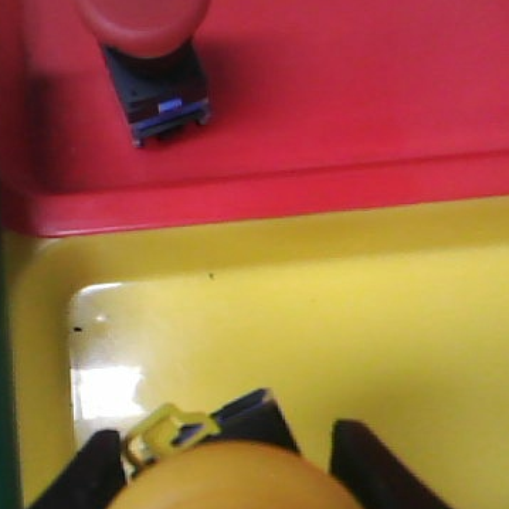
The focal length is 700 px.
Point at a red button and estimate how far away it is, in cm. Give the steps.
Pixel: (141, 9)
Edges: (81, 12), (206, 12)
Span in the image = 206 - 81 = 125 px
True span: about 3.3 cm
Distance from the camera = focal length * true span / span in the image = 700 * 3.3 / 125 = 18.5 cm
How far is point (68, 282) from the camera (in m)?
0.238
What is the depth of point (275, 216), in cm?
22.7
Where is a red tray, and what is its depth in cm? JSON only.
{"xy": [390, 85], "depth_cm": 27.0}
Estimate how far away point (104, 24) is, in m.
0.185
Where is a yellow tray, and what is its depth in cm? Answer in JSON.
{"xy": [501, 333], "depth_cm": 25.8}
